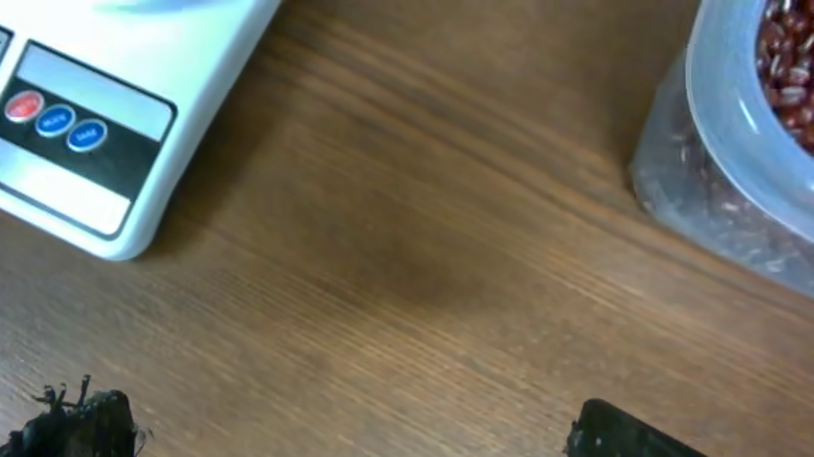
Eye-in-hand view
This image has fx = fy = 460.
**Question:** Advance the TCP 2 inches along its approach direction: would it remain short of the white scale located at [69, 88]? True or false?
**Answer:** true

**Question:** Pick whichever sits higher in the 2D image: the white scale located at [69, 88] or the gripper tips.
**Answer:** the white scale located at [69, 88]

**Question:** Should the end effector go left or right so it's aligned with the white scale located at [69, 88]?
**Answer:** left

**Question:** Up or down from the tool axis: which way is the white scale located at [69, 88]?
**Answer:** up

